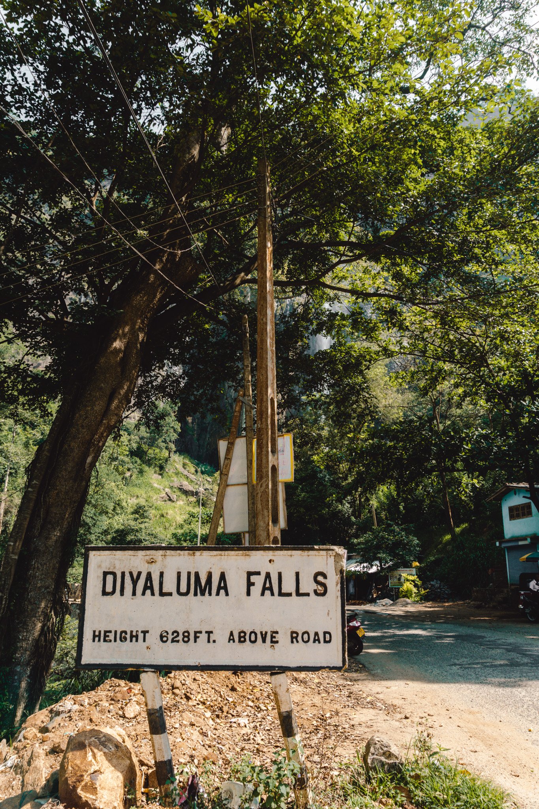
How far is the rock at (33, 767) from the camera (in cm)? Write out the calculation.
Edge pixels: (38, 744), (29, 789)
Physical size ≈ 36.9 cm
Size in pixels = sqrt((38 - 29)^2 + (789 - 744)^2) = 46 px
Focal length ≈ 520 px
Distance = focal length * physical size / size in pixels = 520 * 36.9 / 46 = 417.1 cm
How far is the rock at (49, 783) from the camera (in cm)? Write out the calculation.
Edge pixels: (58, 769), (38, 797)
Physical size ≈ 25.6 cm
Size in pixels = sqrt((58 - 38)^2 + (797 - 769)^2) = 34 px
Distance = focal length * physical size / size in pixels = 520 * 25.6 / 34 = 391.5 cm
